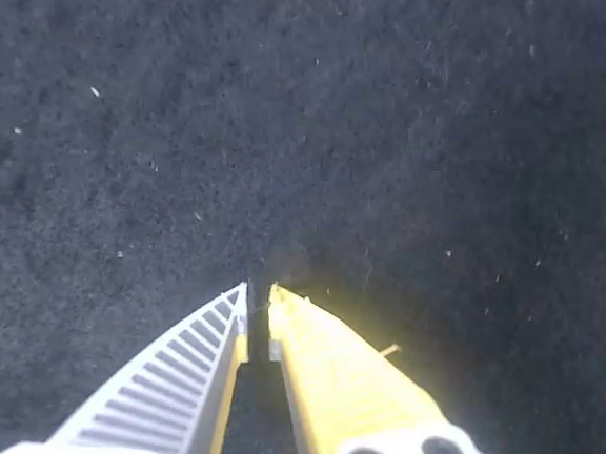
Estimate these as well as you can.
Query: So how far away from us is the surface at (22,12) in this picture? No need to be exact.
Result: 12 centimetres.
Query: Between the surface at (476,26) and the surface at (245,358), what's the distance? No need to be exact.
Result: 10 centimetres.
Query: What depth would a depth sensor at the camera report for the surface at (103,79)? No need to be exact.
Result: 12 centimetres.
Query: Find the distance between the surface at (245,261) and the surface at (22,12). No need to be exact.
Result: 8 centimetres.
Query: how far is it the surface at (264,100) to the surface at (129,173)
No need to be exact.
Result: 4 centimetres.
Query: how far away is the surface at (129,173) from the camera in this shot
No need to be exact.
Result: 13 centimetres.
Query: What distance separates the surface at (245,261) from the camera? No need to be exact.
Result: 13 centimetres.
Query: Give the depth of the surface at (264,100) relative to the camera. No need to be exact.
Result: 12 centimetres.
